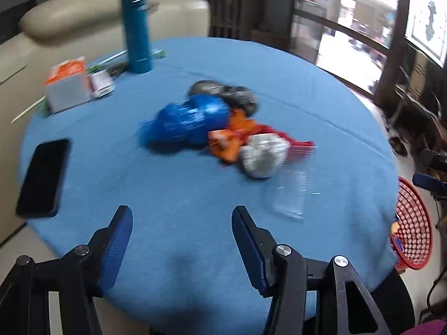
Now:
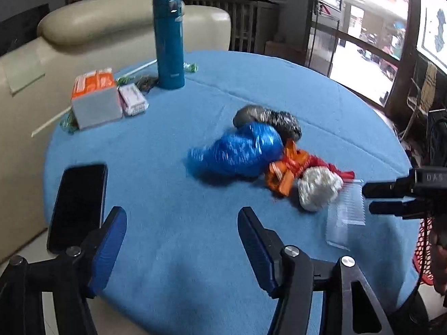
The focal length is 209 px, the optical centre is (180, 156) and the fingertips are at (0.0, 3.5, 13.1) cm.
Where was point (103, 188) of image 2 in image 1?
[64, 160]
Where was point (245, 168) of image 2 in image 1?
[189, 135]
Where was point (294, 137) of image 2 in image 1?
[247, 109]
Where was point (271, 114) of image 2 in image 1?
[224, 88]
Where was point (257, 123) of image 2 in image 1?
[204, 95]
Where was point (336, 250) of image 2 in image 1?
[289, 218]
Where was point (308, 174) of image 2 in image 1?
[253, 140]
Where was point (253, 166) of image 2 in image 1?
[197, 134]
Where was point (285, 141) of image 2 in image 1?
[233, 111]
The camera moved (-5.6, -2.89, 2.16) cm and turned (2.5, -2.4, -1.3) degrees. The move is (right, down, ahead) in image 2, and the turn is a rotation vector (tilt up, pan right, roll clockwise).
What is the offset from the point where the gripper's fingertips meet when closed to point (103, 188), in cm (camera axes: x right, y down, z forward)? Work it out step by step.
In image 1: (64, 160)
Lens distortion: too large to triangulate
Depth by eye ≈ 25.8 cm
Right of the camera ≈ -10.1 cm
Down from the camera ≈ 4.2 cm
Offset = (right, down, depth) − fingertips = (-10.1, 4.2, 25.8) − (0.0, 3.5, 13.1) = (-10.1, 0.7, 12.7) cm
If I closed now, would that point be between the fingertips? no
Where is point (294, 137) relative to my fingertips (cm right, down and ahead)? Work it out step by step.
In image 1: (247, 109)
Lens distortion: too large to triangulate
Depth by eye ≈ 30.2 cm
Right of the camera ≈ 18.4 cm
Down from the camera ≈ -3.1 cm
Offset = (right, down, depth) − fingertips = (18.4, -3.1, 30.2) − (0.0, 3.5, 13.1) = (18.4, -6.6, 17.1) cm
If I closed now, would that point be between the fingertips? no
